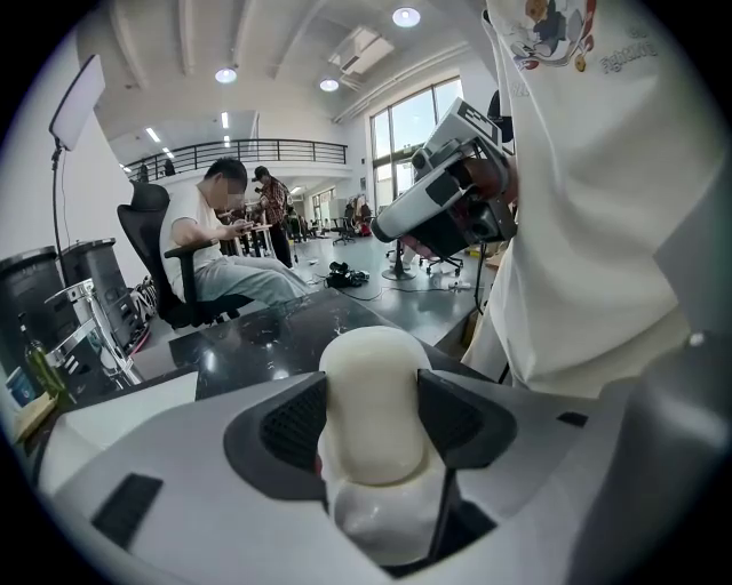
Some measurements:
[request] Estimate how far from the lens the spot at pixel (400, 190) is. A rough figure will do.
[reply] I'd say 5.0 metres.
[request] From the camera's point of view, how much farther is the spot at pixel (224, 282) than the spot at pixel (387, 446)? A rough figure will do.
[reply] Something like 0.6 metres.
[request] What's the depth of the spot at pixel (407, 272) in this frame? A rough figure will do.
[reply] 2.2 metres, roughly.
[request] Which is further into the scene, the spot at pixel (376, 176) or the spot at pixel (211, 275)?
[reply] The spot at pixel (376, 176).
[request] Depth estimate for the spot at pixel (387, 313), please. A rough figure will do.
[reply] It's roughly 1.4 metres from the lens.
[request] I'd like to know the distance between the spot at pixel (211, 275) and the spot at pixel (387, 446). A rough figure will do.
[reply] About 0.9 metres, straight-line.
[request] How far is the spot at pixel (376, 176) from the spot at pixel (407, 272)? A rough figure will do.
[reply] The distance is about 4.9 metres.
